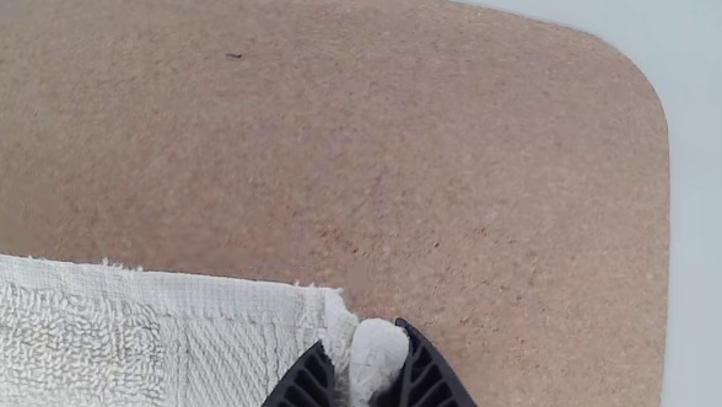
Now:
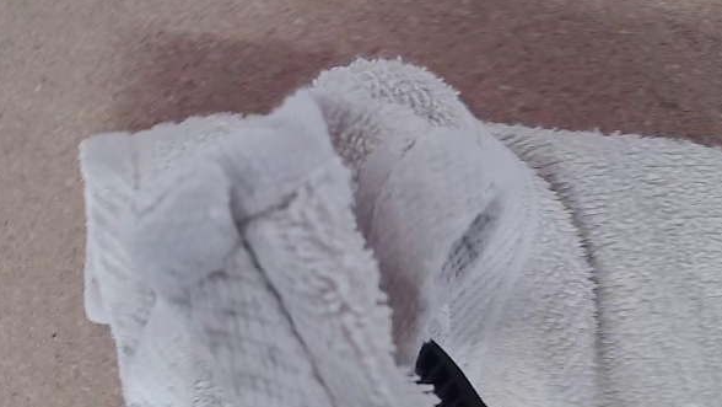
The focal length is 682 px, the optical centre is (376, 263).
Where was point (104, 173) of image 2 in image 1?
out of view
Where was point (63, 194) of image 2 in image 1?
out of view
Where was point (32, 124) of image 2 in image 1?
out of view
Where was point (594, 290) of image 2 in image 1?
out of view
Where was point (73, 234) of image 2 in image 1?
out of view
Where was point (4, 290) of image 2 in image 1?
out of view
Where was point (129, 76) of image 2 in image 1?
out of view
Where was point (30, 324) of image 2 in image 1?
out of view
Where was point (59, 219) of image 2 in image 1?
out of view
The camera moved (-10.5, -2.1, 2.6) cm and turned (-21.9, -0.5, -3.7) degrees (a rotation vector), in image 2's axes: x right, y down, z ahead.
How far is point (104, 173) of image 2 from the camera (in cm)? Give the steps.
Same point in image 1: out of view, so can't triangulate
Depth by eye: about 15.3 cm
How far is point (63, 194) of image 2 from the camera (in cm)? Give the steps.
Same point in image 1: out of view, so can't triangulate
Depth by eye: about 17.9 cm
